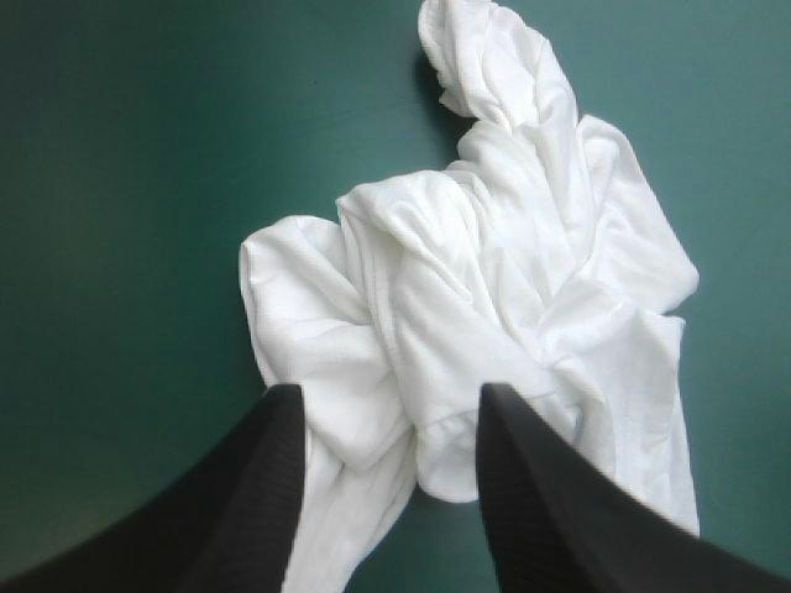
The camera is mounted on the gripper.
**Relative to the gripper, how far over to the left or right is the cloth near [528, 266]?**
2.5 inches to the right

**Tell me how much farther the gripper must advance to line up with the cloth near [528, 266].**
6.6 inches

